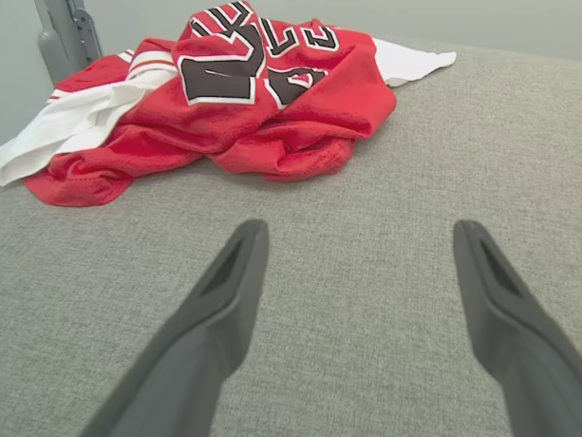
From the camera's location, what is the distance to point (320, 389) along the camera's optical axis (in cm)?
20.1

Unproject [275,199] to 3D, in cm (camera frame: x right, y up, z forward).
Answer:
(-0.8, 1.1, 27.6)

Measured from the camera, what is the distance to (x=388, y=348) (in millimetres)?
209

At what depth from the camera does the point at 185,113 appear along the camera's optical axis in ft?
0.878

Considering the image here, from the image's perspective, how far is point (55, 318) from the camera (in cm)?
23.1

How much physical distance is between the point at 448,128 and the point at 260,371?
21.6 centimetres

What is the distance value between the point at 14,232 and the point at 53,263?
0.133 ft

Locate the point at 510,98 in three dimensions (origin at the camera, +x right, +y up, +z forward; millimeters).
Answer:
(179, 99, 359)

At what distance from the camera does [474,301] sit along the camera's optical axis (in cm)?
8.6

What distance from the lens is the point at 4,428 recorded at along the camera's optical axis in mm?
205

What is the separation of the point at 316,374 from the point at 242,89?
0.158 m

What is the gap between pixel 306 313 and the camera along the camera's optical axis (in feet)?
0.731

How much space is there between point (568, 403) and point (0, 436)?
222 millimetres

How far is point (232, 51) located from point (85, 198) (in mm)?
121

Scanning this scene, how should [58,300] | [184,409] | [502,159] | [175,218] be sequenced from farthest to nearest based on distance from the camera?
[502,159] > [175,218] > [58,300] > [184,409]

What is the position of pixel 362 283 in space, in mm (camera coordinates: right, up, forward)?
(36, -33, 232)

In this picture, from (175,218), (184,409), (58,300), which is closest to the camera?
(184,409)

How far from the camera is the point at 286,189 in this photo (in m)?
0.281

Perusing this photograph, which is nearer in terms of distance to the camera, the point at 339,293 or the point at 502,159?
the point at 339,293

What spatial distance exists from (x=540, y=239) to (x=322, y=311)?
0.424ft

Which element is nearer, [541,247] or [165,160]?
[541,247]

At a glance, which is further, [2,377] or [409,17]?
[409,17]

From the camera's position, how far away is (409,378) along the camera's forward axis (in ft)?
0.656
